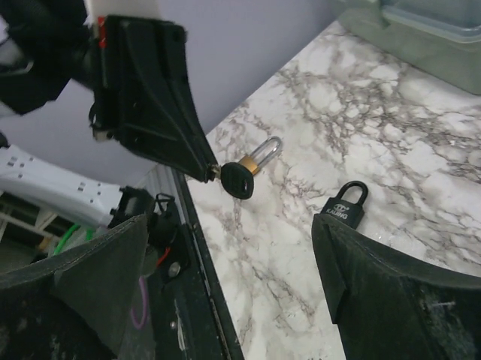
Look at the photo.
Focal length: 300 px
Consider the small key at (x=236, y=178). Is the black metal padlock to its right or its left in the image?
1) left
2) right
2) right

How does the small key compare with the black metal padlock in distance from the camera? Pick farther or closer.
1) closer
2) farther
1) closer

